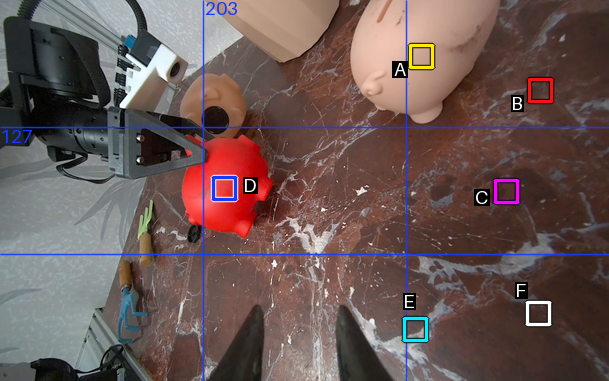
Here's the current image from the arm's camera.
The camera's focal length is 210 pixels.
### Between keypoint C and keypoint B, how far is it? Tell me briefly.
Best guess: 0.084 m.

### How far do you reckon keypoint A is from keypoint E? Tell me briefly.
Approximately 0.202 m.

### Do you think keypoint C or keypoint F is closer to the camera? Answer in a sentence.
Keypoint F is closer to the camera.

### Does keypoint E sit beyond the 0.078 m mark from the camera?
Yes.

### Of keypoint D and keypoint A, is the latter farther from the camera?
No.

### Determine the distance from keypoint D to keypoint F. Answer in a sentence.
That's roughly 0.276 m.

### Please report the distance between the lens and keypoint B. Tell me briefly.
Close to 0.174 m.

